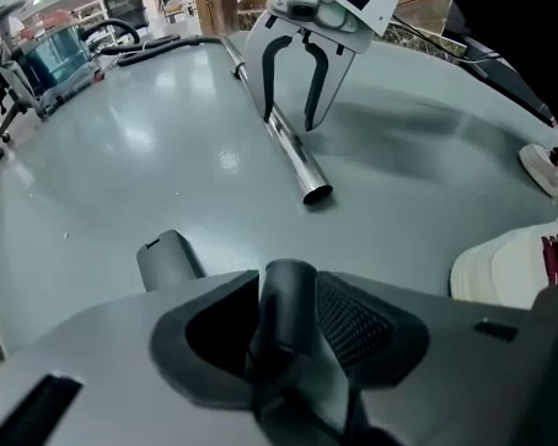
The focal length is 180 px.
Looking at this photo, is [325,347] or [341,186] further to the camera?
[341,186]

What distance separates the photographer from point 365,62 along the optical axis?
382 millimetres

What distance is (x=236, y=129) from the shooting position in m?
0.25

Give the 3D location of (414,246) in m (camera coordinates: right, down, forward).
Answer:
(0.135, 0.029, 0.163)

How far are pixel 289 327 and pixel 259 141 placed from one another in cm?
21.9

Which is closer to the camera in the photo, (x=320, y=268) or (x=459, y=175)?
(x=320, y=268)

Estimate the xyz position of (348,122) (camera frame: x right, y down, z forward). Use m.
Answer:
(0.110, -0.155, 0.249)

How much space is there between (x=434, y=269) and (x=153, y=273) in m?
0.25

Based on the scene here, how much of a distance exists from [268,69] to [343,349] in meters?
0.23

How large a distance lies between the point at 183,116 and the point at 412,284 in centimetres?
41.2

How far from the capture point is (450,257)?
0.15 m

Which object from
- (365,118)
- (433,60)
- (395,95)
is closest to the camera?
(365,118)

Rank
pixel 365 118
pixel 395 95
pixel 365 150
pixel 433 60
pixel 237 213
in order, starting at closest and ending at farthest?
pixel 237 213 → pixel 365 150 → pixel 365 118 → pixel 395 95 → pixel 433 60

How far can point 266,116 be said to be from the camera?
184 millimetres

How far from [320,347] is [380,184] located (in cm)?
17.7

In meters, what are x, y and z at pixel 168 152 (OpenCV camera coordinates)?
(-0.164, -0.097, 0.238)

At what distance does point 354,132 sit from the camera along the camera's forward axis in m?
0.24

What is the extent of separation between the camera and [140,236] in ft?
0.59

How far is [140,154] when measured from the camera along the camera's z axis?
24.2 centimetres

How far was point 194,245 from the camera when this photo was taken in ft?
0.58

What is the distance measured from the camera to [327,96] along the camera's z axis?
0.16 metres

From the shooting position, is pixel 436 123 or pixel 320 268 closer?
pixel 320 268

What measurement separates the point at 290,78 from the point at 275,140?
245 millimetres
